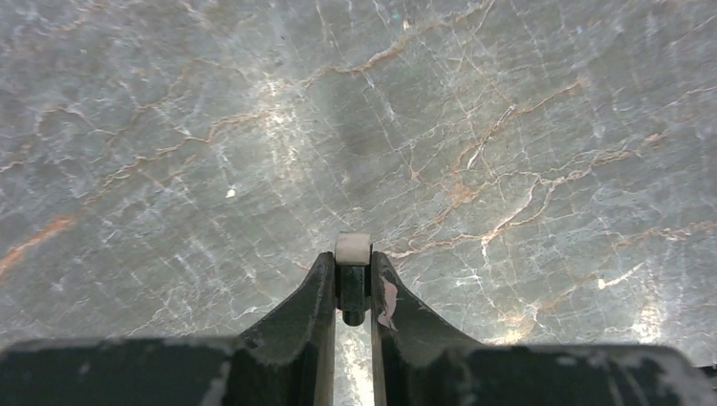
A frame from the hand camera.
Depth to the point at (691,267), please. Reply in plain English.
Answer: Maybe 20.5 centimeters.
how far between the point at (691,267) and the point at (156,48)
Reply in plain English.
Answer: Looks like 26.9 centimeters.
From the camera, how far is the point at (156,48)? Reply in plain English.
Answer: Depth: 16.7 centimeters.
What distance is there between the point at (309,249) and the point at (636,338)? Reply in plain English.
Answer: Roughly 18.3 centimeters in a straight line.
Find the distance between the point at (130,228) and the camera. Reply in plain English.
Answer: 19.6 centimeters from the camera.
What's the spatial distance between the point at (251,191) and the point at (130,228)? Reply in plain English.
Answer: Around 6.3 centimeters.
